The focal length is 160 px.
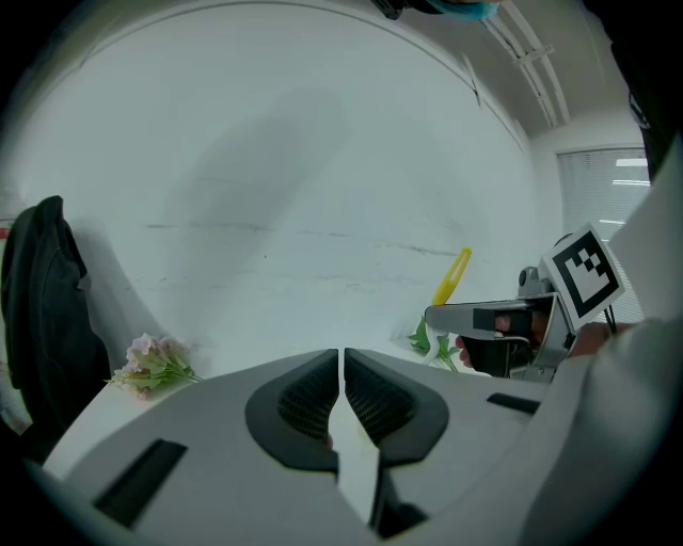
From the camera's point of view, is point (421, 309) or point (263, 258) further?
point (421, 309)

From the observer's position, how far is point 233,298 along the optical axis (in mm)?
357

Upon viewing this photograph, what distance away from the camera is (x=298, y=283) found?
1.318 ft

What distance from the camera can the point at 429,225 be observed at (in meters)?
0.498

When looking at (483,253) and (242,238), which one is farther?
(483,253)

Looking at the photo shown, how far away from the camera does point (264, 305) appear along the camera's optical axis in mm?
384

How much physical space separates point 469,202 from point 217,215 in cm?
88.8

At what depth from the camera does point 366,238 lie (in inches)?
17.18

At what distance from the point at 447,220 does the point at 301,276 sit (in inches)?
21.71

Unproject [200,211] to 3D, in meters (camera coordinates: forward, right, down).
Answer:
(0.298, -0.337, -0.143)

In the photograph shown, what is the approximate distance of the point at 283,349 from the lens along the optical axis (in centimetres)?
41.6

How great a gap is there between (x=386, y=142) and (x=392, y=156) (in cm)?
4.8

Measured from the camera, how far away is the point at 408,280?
0.506 metres

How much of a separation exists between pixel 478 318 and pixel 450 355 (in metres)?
0.436

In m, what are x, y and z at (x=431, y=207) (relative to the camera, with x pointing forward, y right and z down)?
(0.490, 0.309, -0.221)

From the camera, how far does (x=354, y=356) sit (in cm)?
9.3

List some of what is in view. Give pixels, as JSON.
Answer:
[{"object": "flowers", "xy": [153, 363]}]

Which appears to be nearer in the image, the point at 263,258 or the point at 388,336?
the point at 263,258
